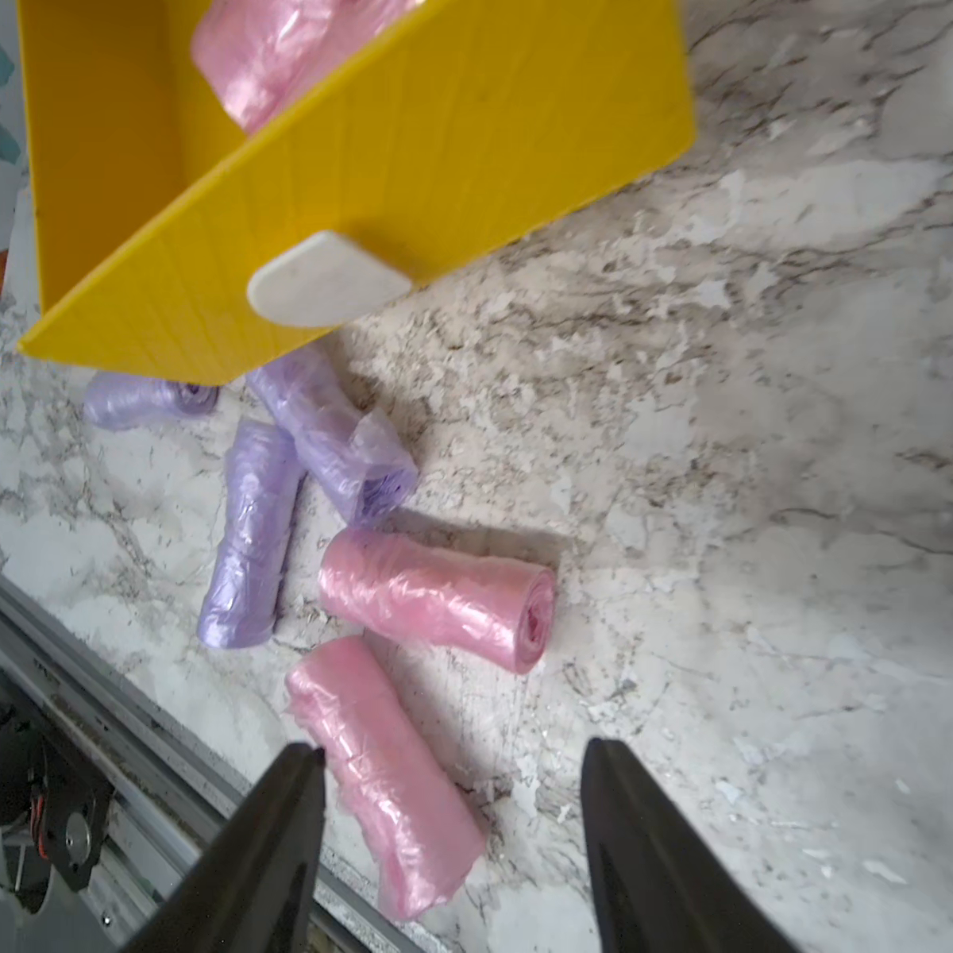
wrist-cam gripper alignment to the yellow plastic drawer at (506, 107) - right 1.2 centimeters / up 10.0 centimeters
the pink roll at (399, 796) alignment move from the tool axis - left 1.6 centimeters / down 10.5 centimeters
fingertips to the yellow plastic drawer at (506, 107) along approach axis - 5.6 centimeters
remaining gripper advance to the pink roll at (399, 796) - 6.8 centimeters
